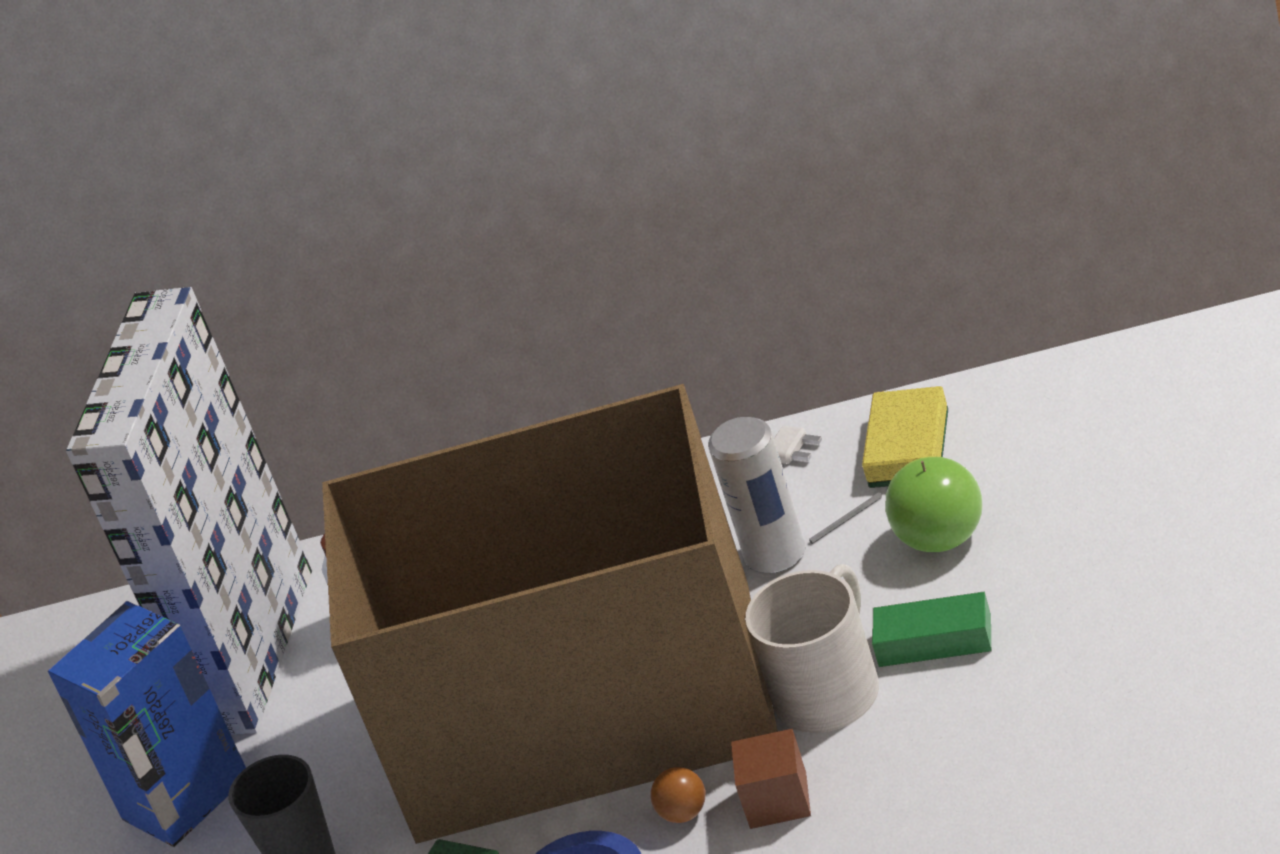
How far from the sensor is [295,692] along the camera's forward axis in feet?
9.623

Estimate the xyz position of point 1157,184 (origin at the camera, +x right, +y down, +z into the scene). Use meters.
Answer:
(0.492, -0.231, 3.304)

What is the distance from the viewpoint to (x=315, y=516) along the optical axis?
3.469 m

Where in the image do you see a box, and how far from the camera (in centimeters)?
(931, 629), 275.2 centimeters

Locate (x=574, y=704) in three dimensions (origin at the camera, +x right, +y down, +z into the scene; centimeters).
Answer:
(-5.1, 21.4, 268.3)

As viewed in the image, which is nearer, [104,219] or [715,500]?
[715,500]

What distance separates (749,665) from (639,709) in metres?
0.093

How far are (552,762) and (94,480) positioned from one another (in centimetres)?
42.4

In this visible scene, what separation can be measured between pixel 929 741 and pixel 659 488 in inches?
12.13

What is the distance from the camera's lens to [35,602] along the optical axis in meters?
3.507

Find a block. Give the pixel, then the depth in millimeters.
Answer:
[771,779], 2642 millimeters

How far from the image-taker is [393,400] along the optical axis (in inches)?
133.36

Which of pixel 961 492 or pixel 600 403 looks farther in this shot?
pixel 600 403

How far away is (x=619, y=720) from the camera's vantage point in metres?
2.698

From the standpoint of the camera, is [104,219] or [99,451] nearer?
[99,451]

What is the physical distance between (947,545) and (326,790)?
0.544 meters

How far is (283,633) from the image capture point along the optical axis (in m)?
2.976

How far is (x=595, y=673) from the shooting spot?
266.6 cm

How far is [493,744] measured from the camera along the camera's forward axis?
2700mm
